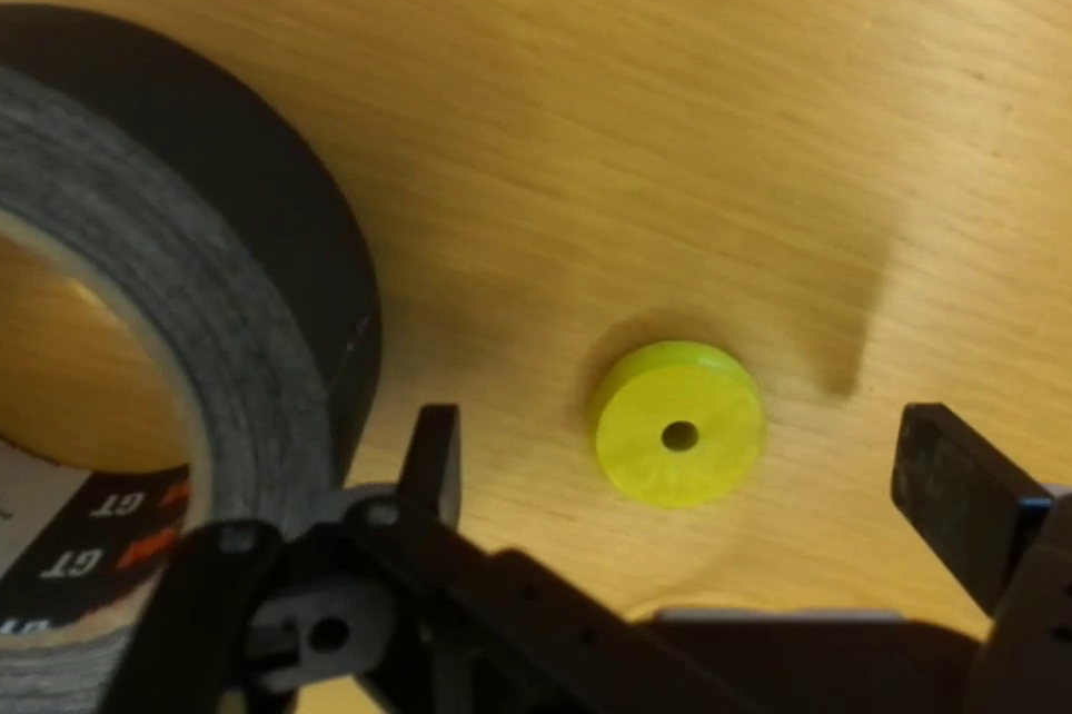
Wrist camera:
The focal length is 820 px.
- Can you tell how far the tape roll is from the camera in m? A rough figure will do. Return JSON.
- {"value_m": 0.12}
- Can you tell how far the tabletop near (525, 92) is from the camera in m? A rough figure will do. Return JSON.
- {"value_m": 0.15}
- Can you tell how far the yellow block is from the camera in m? A rough figure will do. Return JSON.
- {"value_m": 0.17}
- Does the width of the yellow block exceed 0.06 meters? Return JSON.
- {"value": false}
